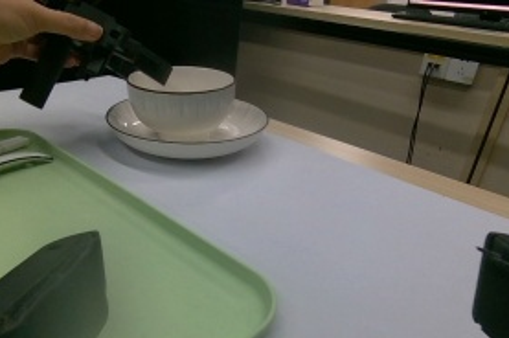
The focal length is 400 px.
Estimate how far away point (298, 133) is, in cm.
57.5
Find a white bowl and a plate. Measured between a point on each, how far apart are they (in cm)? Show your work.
White bowl: at (184, 105), depth: about 38.5 cm
Plate: at (144, 136), depth: about 42.4 cm
Gap in the image plane: about 5.4 cm
Depth gap = 42.4 - 38.5 = 3.9 cm
Straight-line distance = sqrt(gap in the image plane^2 + depth gap^2) = sqrt(5.4^2 + 3.9^2) = 6.7 cm
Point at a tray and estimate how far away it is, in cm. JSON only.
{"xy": [192, 302], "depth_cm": 24.0}
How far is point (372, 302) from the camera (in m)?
0.256
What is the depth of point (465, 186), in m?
0.465
